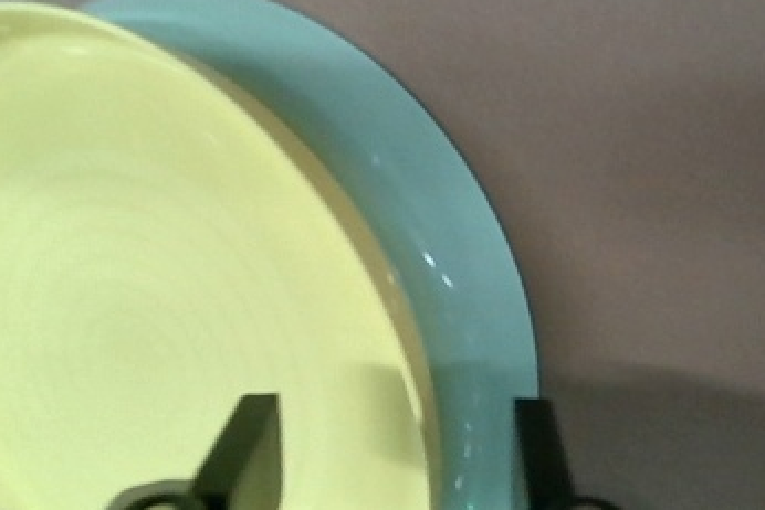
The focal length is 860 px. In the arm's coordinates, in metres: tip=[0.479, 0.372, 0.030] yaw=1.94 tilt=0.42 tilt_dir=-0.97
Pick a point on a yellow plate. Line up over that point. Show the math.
Yellow plate: pixel (69, 243)
Going straight down, the gripper lands at: (412, 434)
Offset right in the image ≈ -0.089 m
Offset up in the image ≈ 0.027 m
Image right, in the arm's axes = (cos(yaw), sin(yaw)) = (cos(1.94), sin(1.94)) = (-0.361, 0.933)
Image up, in the arm's axes = (-sin(yaw), cos(yaw)) = (-0.933, -0.361)
Move = offset right · image right + offset up · image up = -0.089 · (-0.361, 0.933) + 0.027 · (-0.933, -0.361) = (0.007, -0.093) m
Target = tip + move = (0.479, 0.372) + (0.007, -0.093) = (0.486, 0.279) m
Length of the move = √(0.007² + (-0.093)²) = 0.093 m
Lined up before the move (within 0.02 m)? 0.093 ≥ 0.02, so no
